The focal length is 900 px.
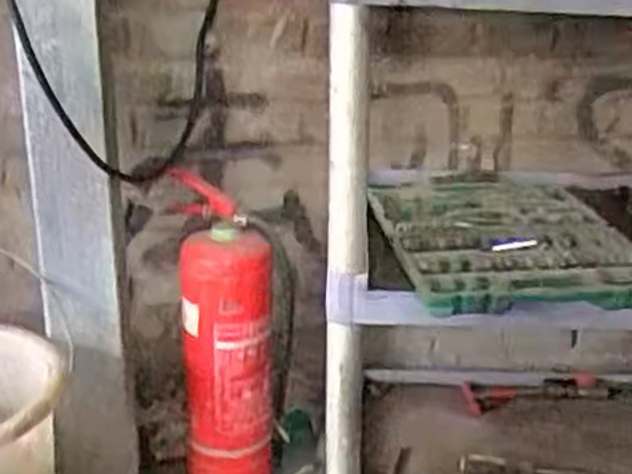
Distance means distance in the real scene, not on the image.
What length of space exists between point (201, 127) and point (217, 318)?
0.280 meters

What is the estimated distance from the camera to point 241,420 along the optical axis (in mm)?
1267

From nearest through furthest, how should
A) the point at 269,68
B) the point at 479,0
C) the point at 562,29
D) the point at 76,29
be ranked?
the point at 479,0 → the point at 76,29 → the point at 269,68 → the point at 562,29

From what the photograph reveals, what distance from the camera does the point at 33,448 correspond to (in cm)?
104.5

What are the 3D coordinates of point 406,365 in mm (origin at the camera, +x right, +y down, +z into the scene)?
(149, 211, 1464)

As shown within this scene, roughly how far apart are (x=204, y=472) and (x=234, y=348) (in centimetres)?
21.7

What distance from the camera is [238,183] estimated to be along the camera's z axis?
4.289ft

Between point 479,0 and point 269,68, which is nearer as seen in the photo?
point 479,0

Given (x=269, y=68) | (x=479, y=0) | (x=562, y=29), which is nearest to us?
(x=479, y=0)

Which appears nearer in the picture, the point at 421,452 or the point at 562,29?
the point at 421,452

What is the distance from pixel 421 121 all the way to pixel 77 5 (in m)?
0.506

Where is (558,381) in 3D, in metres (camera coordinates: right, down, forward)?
(0.374, 0.223, 1.371)

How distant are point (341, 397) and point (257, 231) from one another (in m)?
0.304

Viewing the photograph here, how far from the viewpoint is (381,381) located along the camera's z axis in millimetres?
1347

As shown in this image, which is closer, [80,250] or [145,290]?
[80,250]

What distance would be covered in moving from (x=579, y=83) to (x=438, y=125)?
0.753 feet

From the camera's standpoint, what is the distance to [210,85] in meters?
1.246

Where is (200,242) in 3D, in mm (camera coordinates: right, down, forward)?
(-149, 8, 1157)

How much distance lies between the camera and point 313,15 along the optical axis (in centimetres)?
115.0

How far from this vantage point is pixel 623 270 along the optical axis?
91.9 centimetres

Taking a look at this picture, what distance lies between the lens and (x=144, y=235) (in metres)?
1.318

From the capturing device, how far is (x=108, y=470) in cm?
121.3

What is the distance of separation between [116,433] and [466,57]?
697 millimetres
